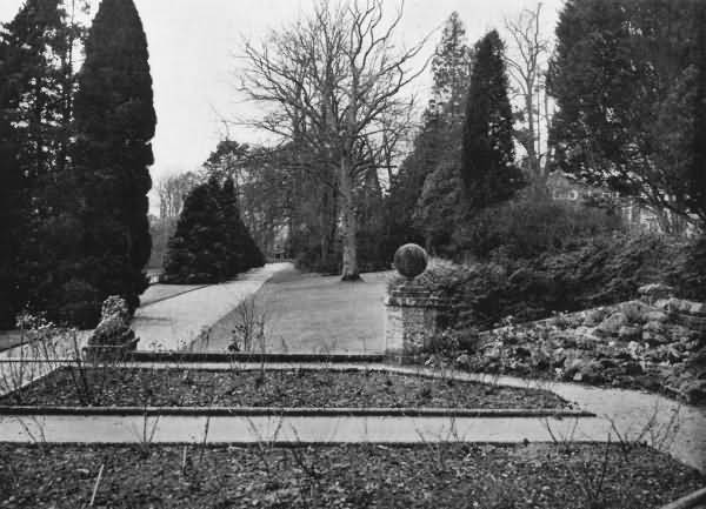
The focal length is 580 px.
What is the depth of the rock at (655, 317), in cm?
825.0
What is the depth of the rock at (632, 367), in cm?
677.9
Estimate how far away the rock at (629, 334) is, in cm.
794.1
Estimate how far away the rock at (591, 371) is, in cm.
678.5
